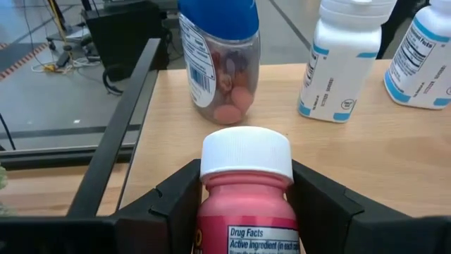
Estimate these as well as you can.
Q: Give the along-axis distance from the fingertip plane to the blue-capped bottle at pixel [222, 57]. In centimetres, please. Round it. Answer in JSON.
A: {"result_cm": 4}
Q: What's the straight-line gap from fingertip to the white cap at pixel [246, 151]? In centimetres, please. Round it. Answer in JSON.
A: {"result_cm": 3}
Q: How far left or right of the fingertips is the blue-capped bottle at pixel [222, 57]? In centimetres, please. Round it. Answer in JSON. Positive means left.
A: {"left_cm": 1}
